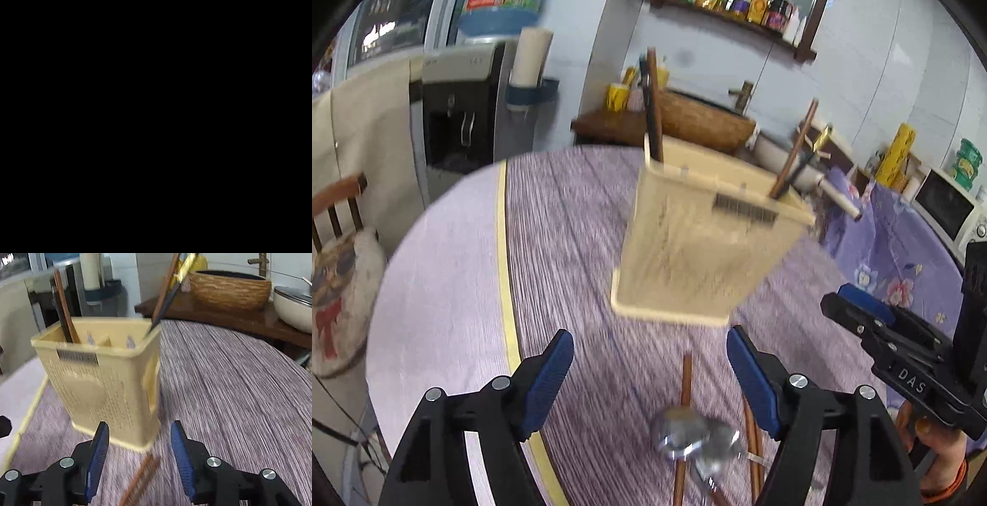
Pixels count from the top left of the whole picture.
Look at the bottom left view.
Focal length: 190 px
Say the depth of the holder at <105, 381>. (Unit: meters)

0.178 meters

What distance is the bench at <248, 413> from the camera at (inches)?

11.3 inches

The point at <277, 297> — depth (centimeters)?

56.2 centimeters

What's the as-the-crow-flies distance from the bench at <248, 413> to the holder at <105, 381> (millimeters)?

235 millimeters

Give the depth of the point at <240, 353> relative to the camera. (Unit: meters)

0.436 meters

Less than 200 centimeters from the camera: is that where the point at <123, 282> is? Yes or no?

Yes

